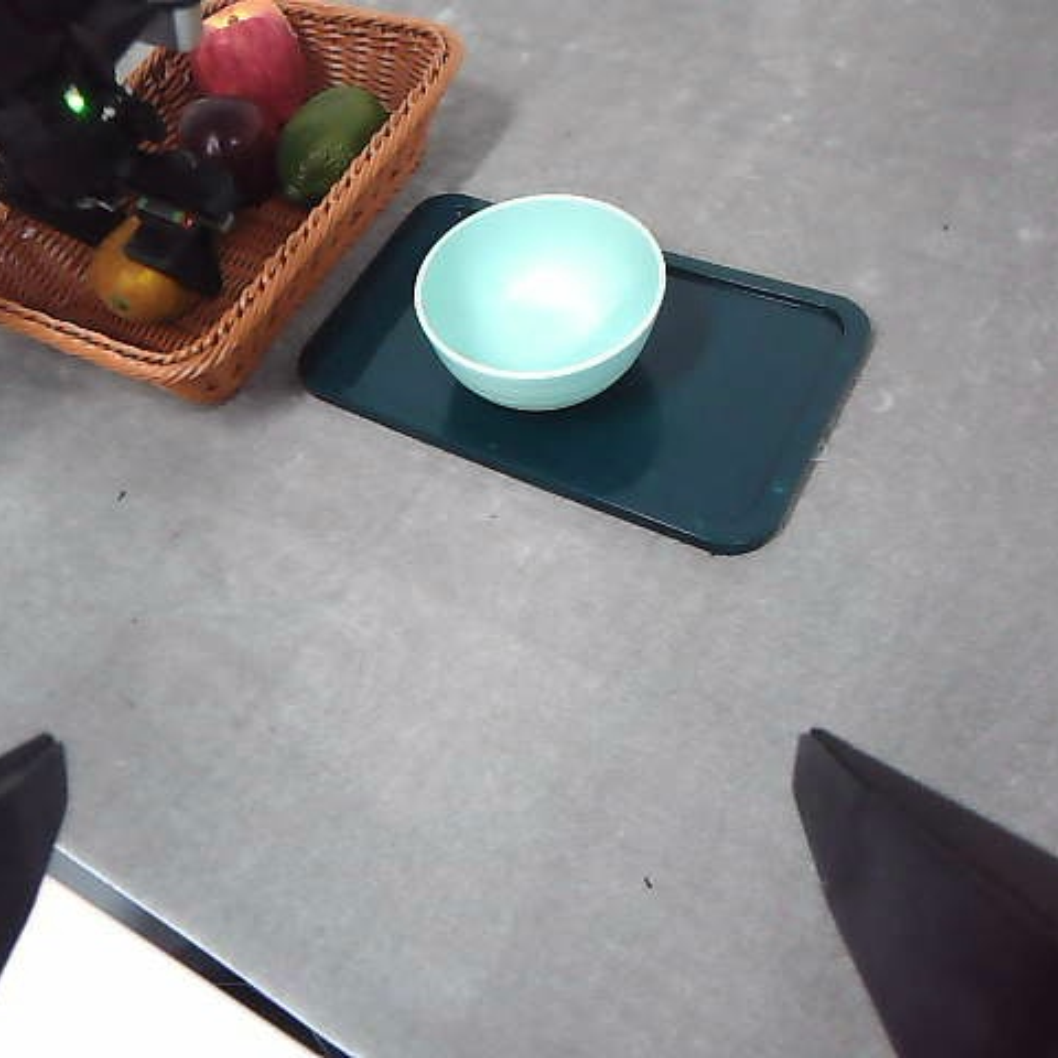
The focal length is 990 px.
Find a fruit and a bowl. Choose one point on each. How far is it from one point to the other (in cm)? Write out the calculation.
Fruit: pixel (320, 142), depth ≈ 55.7 cm
Bowl: pixel (536, 298), depth ≈ 52.0 cm
Difference across the image ≈ 15.1 cm
Depth difference = 55.7 - 52.0 = 3.7 cm
Straight-line distance = √(difference across the image² + depth difference²) = √(15.1² + 3.7²) = 15.5 cm
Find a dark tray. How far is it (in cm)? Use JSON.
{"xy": [699, 446], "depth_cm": 47.7}
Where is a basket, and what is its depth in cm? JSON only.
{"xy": [12, 274], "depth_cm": 56.2}
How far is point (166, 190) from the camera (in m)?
0.492
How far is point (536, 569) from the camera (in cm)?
45.8
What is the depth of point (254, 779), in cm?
42.5
